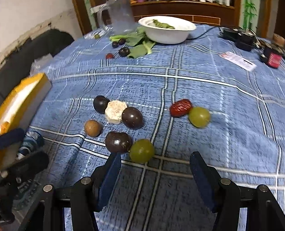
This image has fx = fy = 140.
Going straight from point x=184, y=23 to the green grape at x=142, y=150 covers 383 millimetres.
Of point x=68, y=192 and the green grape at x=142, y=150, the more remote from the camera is the green grape at x=142, y=150.
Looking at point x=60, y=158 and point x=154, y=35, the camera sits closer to point x=60, y=158.
